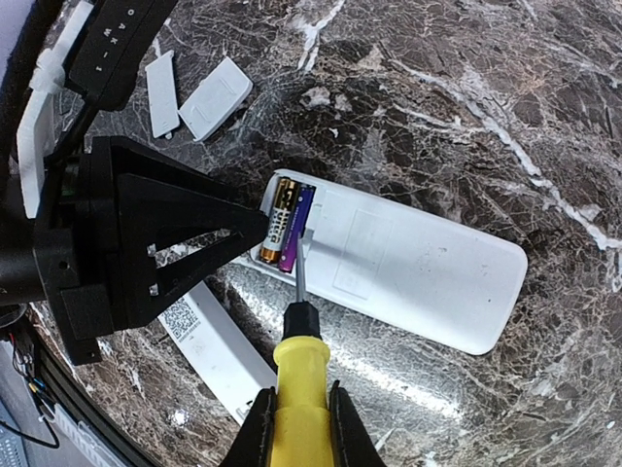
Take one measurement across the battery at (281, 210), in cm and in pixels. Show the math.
Real span ≈ 4.3 cm
Edges: (268, 263), (290, 180)
Span in pixels = √((290 − 268)² + (263 − 180)²) = 86 px
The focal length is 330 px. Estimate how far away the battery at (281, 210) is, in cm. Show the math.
Distance from the camera = focal length × real span ÷ span in pixels = 330 × 4.3 ÷ 86 = 16.5 cm
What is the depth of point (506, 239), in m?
0.140
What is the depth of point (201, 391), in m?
0.212
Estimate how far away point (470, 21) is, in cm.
13.5
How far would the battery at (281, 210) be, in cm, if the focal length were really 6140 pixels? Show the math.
Distance from the camera = focal length × real span ÷ span in pixels = 6140 × 4.3 ÷ 86 = 307.0 cm
